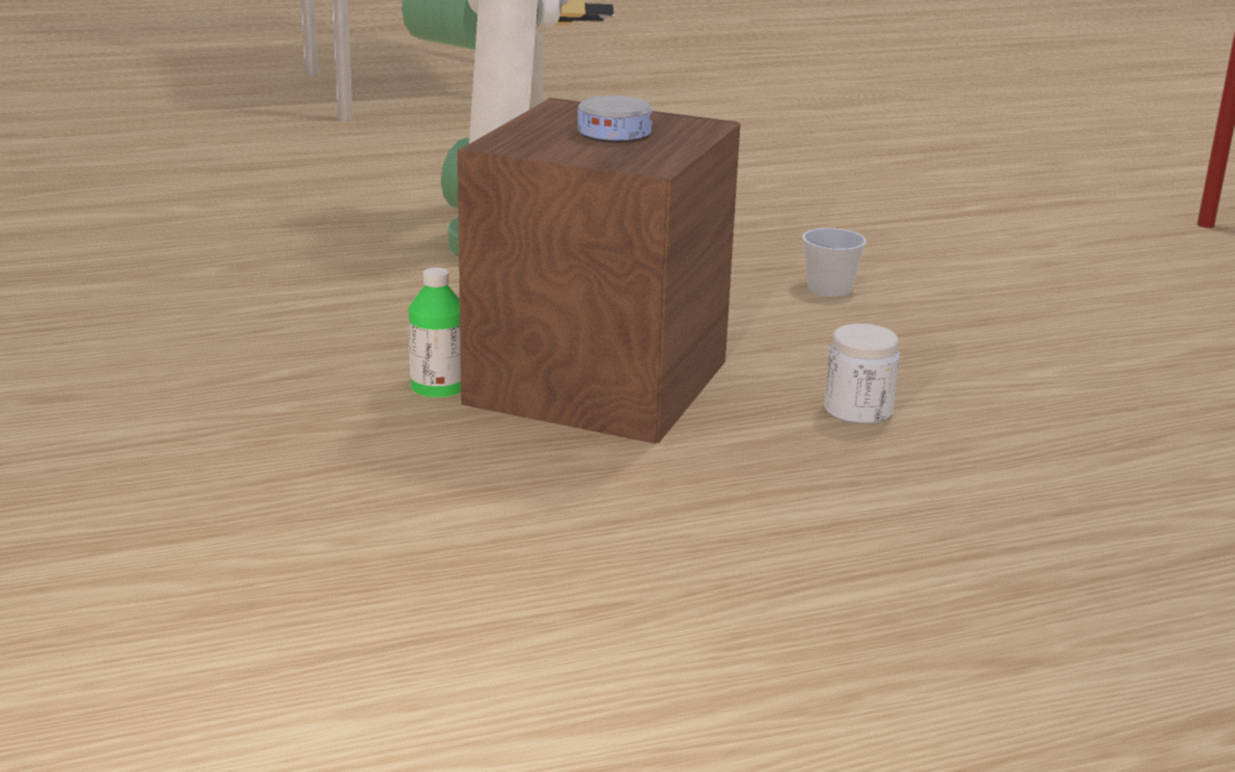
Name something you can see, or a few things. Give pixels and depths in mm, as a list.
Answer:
- bottle [435,337]: 1833 mm
- jar [862,373]: 1798 mm

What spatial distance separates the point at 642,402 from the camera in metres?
1.756

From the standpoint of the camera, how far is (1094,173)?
2.792m

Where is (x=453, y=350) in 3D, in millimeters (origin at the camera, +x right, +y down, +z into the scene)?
(-195, -42, 1850)

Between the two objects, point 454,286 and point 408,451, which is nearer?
point 408,451

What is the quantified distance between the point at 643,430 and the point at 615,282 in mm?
179

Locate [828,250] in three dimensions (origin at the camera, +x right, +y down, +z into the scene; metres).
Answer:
(0.294, -0.189, 2.163)

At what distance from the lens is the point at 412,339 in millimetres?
1849

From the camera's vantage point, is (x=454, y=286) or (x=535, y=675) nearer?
(x=535, y=675)

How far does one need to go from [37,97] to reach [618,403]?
71.57 inches

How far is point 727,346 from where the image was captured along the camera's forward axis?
2.030 metres

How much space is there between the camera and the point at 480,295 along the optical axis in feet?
5.840

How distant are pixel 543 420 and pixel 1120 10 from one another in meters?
2.963

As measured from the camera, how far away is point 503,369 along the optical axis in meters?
1.808

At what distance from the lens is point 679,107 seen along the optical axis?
3125mm

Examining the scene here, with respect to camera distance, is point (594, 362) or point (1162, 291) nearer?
point (594, 362)

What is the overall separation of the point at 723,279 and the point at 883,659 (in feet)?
2.107

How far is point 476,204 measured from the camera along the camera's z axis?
173.5cm
